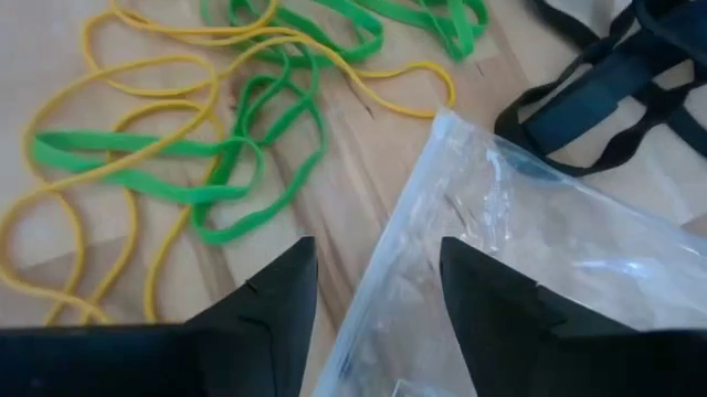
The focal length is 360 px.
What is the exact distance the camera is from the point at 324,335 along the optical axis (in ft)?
0.413

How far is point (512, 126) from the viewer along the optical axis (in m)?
0.158

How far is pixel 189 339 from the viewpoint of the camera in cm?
3.5

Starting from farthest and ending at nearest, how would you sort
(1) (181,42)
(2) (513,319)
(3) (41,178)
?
(1) (181,42) → (3) (41,178) → (2) (513,319)

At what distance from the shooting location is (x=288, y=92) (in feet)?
0.482

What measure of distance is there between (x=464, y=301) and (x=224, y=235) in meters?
0.083

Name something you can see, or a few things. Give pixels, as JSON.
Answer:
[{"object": "clear plastic bag", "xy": [530, 265]}]

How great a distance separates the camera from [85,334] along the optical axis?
35 millimetres

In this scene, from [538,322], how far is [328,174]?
95 millimetres

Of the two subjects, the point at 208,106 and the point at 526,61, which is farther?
the point at 526,61

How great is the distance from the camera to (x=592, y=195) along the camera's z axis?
6.41 inches

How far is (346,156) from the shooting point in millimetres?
145

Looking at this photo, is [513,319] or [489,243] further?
[489,243]

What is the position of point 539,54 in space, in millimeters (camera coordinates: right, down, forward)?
(94, -72, 179)

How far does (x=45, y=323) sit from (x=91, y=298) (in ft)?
0.044

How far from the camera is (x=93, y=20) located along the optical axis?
140 mm

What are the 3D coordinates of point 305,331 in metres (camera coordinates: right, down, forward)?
(-0.011, 0.032, 0.085)

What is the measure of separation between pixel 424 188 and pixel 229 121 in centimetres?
8.2
